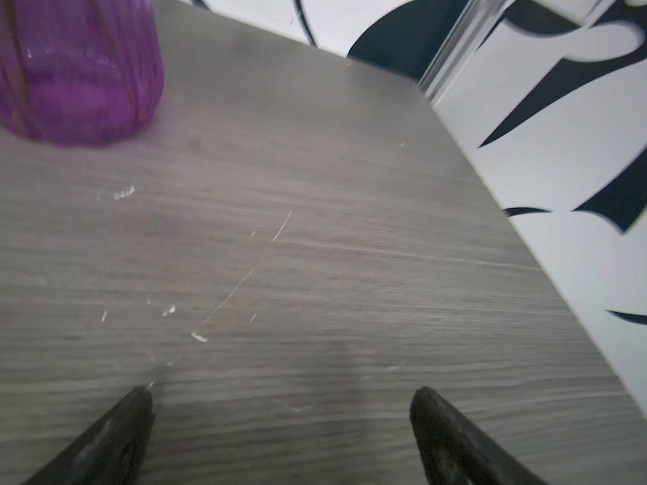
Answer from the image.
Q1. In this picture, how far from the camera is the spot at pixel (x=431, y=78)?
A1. about 47.6 centimetres

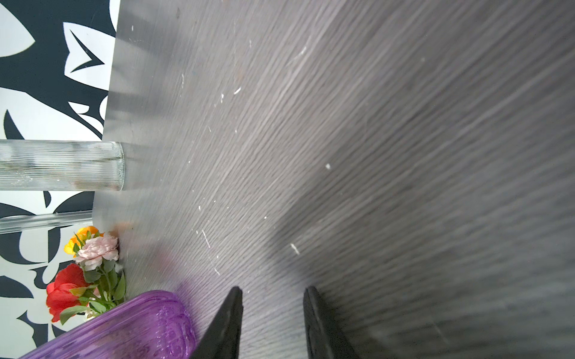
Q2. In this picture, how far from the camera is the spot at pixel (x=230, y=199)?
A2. about 14.0 centimetres

